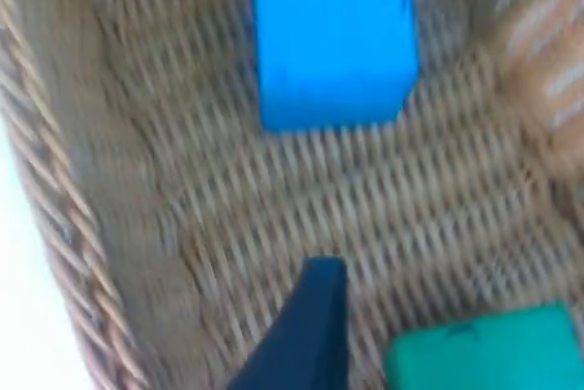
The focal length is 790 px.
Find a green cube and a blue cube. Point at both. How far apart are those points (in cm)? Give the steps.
Green cube: pixel (483, 353), depth ≈ 22.5 cm
Blue cube: pixel (334, 25), depth ≈ 24.9 cm
Offset across the image ≈ 10.4 cm
Depth offset = 24.9 - 22.5 = 2.4 cm
Straight-line distance = sqrt(offset across the image^2 + depth offset^2) = sqrt(10.4^2 + 2.4^2) = 10.7 cm
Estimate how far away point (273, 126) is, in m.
0.283
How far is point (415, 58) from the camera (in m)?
0.248
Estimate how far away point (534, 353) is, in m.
0.226
